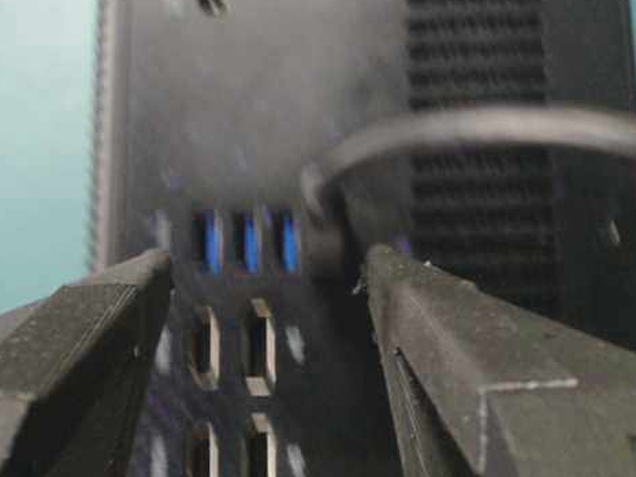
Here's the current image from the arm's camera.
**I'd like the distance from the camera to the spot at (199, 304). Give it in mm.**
167 mm

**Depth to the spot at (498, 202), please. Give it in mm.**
176 mm

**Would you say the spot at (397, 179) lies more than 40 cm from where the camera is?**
No

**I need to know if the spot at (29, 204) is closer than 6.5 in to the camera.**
No

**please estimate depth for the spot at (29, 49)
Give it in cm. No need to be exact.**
37 cm

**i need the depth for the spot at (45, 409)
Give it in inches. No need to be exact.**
3 in

